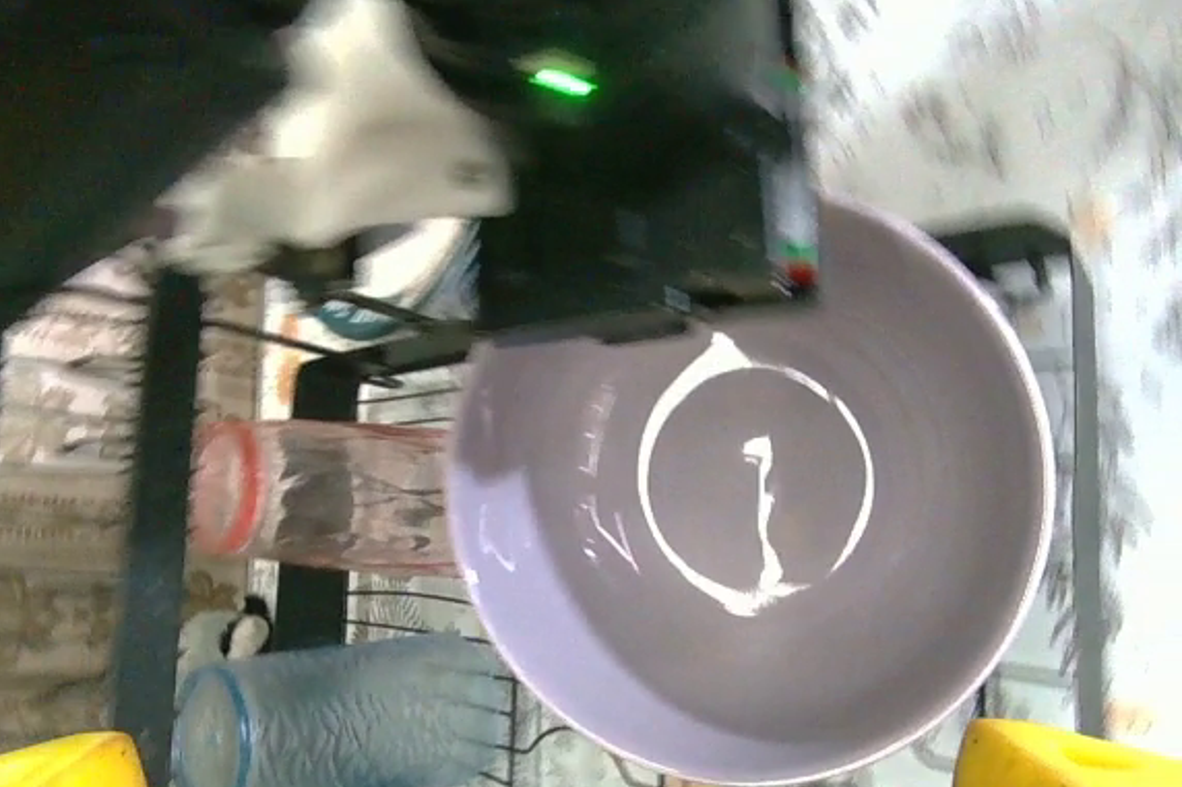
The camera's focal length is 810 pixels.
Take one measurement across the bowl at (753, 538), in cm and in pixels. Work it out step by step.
Real span: about 15.1 cm
Opposite edges: (490, 632), (1040, 399)
Span in the image = sqrt((1040 - 490)^2 + (632 - 399)^2) = 597 px
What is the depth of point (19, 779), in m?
0.08
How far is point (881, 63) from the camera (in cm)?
34.1
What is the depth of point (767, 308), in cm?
15.4
